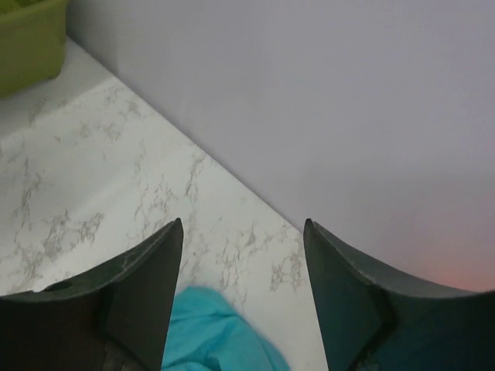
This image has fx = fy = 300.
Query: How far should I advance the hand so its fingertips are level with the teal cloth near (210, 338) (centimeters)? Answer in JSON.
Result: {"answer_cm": 3}
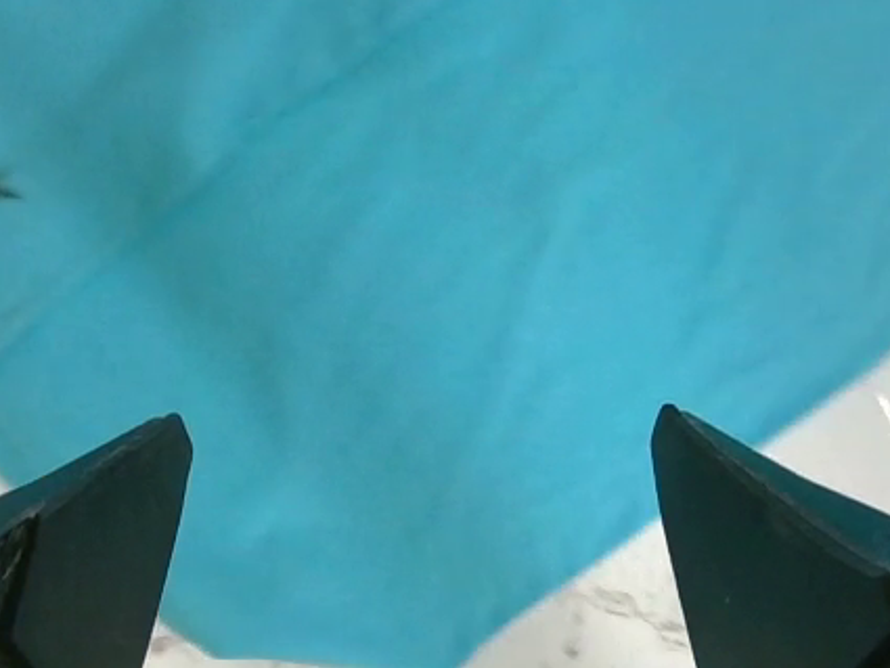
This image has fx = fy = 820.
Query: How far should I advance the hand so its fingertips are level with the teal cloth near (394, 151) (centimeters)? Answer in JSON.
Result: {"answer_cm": 15}
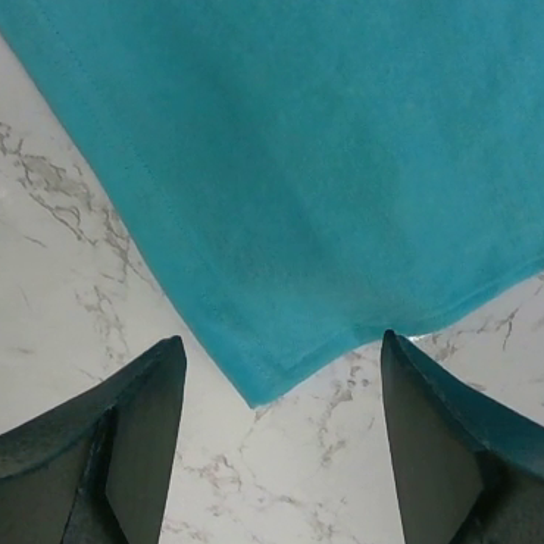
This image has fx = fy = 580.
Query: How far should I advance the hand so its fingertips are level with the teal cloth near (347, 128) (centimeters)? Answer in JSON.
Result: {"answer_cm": 7}
